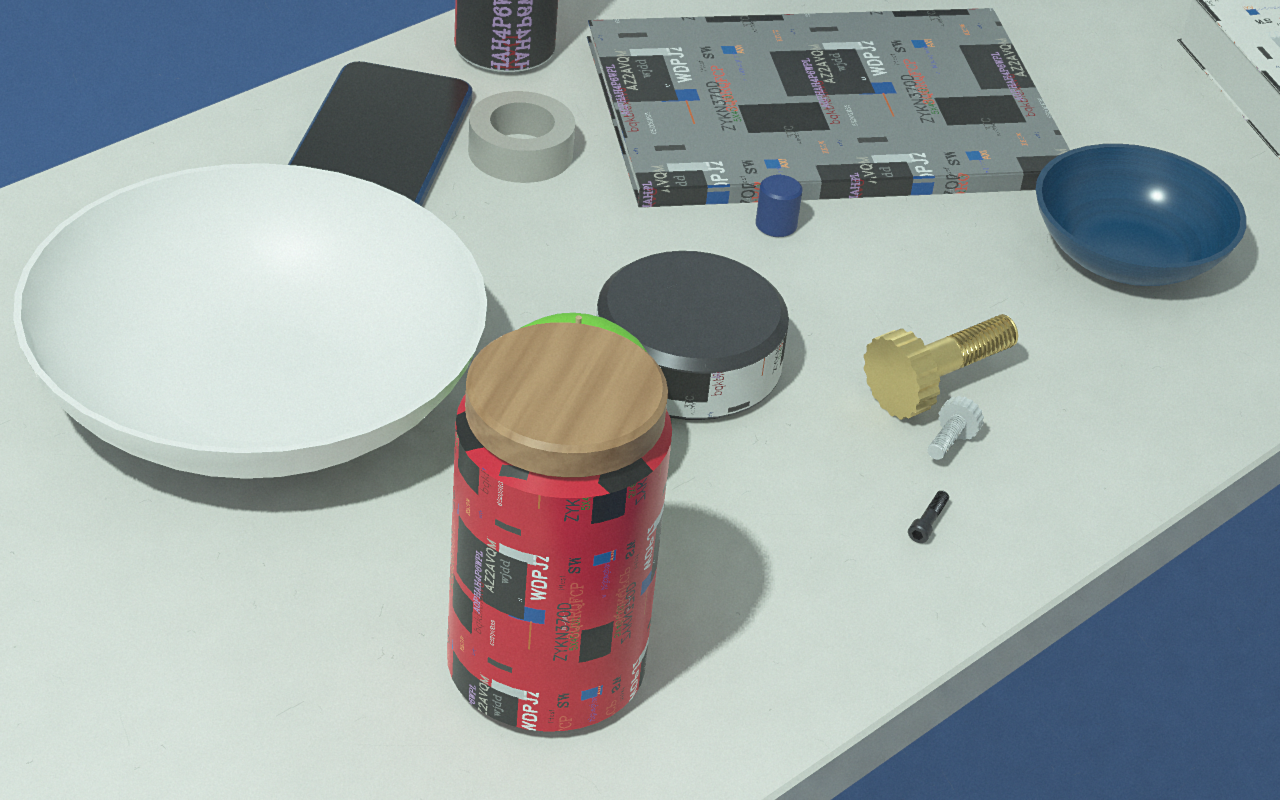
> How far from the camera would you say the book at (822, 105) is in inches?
Approximately 49.4 inches
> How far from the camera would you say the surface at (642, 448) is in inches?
Approximately 33.5 inches
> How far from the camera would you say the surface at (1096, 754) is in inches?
Approximately 78.7 inches
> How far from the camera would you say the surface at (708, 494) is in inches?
Approximately 40.9 inches
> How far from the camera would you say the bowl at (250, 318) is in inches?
Approximately 43.2 inches
